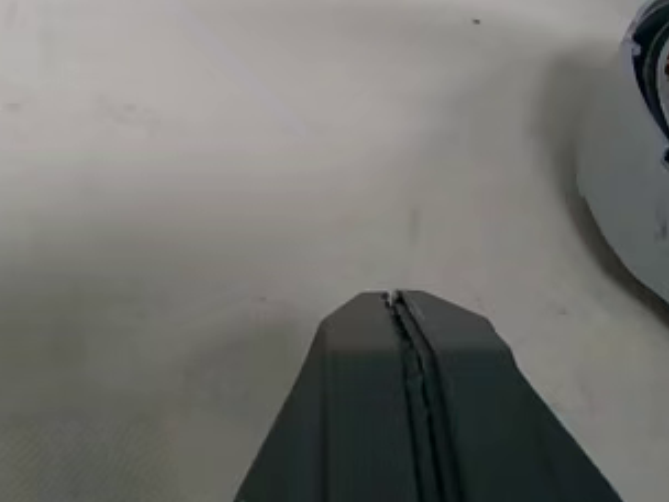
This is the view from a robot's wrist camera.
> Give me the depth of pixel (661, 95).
Pixel (661, 95) sits about 153 mm away.
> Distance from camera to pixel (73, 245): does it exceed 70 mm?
yes
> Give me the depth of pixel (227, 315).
Depth: 137 mm.
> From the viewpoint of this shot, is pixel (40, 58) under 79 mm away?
no
